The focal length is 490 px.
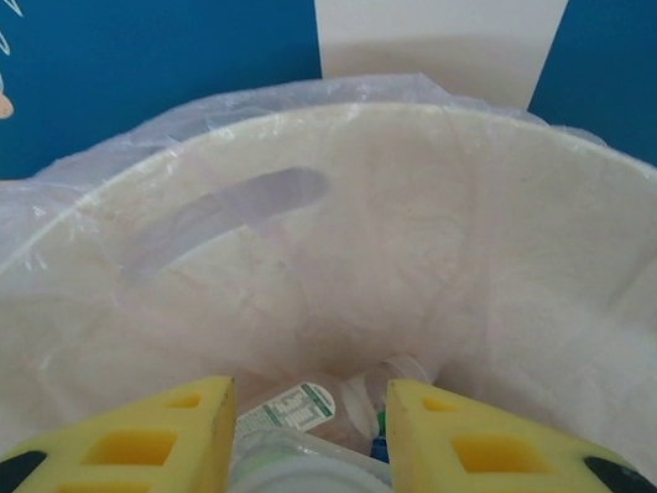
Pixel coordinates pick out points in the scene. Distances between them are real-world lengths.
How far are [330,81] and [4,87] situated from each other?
9.85 inches

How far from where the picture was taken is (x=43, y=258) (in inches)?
5.92

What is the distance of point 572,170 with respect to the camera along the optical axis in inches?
6.22

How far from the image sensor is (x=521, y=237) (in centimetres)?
19.3

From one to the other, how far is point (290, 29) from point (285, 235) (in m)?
0.117

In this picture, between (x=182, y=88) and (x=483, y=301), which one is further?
(x=182, y=88)

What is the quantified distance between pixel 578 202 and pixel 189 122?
0.133 meters

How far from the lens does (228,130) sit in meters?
0.163

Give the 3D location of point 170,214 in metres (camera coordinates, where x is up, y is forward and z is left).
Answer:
(0.012, 0.178, 0.059)

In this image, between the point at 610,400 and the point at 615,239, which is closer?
the point at 615,239

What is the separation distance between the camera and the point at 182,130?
0.526 ft

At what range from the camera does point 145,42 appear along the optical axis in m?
0.264

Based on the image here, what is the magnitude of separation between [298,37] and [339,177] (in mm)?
113

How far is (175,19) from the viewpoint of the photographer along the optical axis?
25.0 centimetres

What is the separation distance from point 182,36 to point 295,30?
0.063m

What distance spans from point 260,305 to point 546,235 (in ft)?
0.466

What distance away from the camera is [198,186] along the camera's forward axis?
17.4 cm

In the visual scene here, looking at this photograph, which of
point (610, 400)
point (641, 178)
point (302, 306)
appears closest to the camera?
point (641, 178)

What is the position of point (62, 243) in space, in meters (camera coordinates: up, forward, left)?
(0.001, 0.153, 0.086)

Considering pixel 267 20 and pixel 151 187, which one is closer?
pixel 151 187

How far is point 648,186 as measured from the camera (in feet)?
0.478

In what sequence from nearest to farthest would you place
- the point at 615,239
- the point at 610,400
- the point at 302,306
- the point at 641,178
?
1. the point at 641,178
2. the point at 615,239
3. the point at 610,400
4. the point at 302,306

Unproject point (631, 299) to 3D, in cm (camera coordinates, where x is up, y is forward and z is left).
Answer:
(-1.8, 17.7, -10.7)
